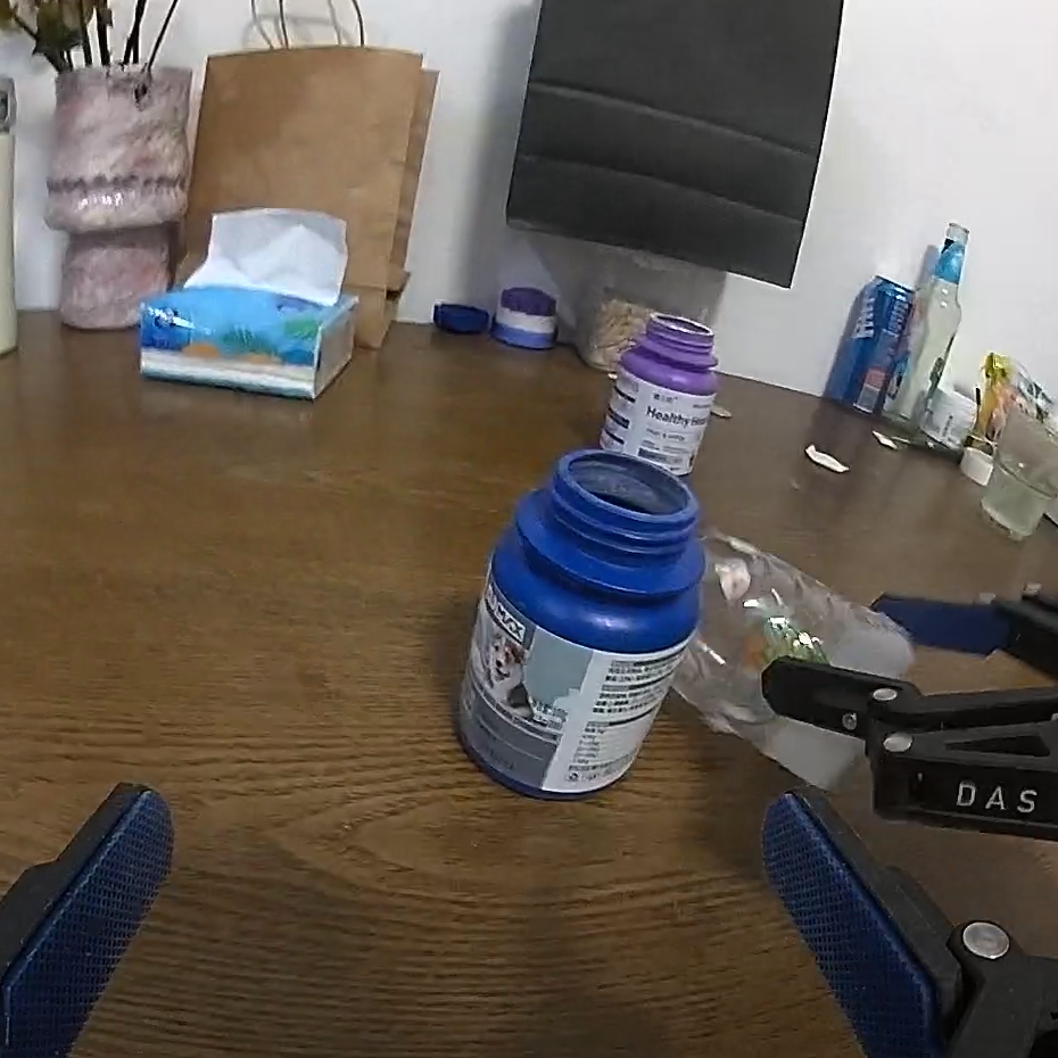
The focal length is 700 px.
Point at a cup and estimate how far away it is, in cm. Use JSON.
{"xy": [1035, 460], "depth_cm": 46.7}
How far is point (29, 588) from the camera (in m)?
0.254
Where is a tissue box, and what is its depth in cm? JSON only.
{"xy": [214, 337], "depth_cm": 42.0}
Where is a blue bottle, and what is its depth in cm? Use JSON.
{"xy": [586, 619], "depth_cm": 17.9}
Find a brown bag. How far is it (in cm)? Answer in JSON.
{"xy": [296, 126], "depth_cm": 48.3}
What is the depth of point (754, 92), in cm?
42.7
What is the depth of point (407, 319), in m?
0.658
